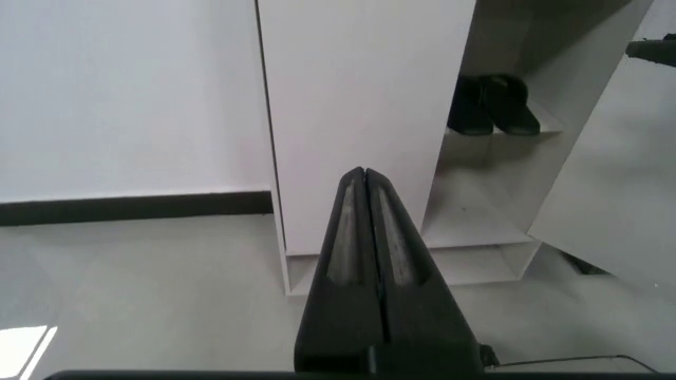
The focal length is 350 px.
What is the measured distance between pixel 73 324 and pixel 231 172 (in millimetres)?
367

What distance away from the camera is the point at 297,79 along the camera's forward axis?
37.0 centimetres

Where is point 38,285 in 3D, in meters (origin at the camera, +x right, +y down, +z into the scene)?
(-0.529, 0.161, 0.601)

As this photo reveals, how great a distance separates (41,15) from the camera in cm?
50.0

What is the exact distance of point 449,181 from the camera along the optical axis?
0.69 m

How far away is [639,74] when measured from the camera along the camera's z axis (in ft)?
1.32

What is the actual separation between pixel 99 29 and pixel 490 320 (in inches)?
30.86

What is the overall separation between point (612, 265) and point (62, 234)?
3.240 feet

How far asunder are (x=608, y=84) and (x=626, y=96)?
0.02m

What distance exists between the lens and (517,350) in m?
0.55

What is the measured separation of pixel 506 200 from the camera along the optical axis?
640mm

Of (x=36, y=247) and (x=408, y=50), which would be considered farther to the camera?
(x=36, y=247)

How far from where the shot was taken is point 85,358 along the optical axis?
20.03 inches

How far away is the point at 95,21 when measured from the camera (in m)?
0.51

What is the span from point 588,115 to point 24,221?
1039 millimetres

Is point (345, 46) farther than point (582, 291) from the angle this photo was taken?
No

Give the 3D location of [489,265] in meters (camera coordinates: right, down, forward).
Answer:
(0.295, 0.138, 0.668)

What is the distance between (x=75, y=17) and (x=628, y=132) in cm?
78.4

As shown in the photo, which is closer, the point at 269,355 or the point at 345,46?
the point at 345,46

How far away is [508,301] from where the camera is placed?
0.62m

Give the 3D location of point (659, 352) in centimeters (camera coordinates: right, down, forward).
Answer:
(53.0, 26.0, 56.3)
